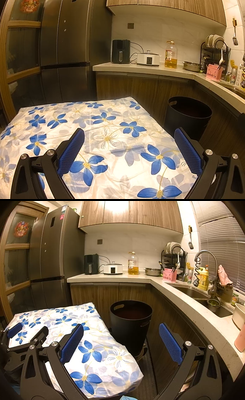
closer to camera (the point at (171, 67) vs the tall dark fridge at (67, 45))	tall dark fridge at (67, 45)
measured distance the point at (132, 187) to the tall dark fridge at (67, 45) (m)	1.107
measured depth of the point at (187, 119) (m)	0.346
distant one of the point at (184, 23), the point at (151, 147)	point at (184, 23)
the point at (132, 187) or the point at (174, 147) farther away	point at (174, 147)
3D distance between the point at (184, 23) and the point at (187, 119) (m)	1.496
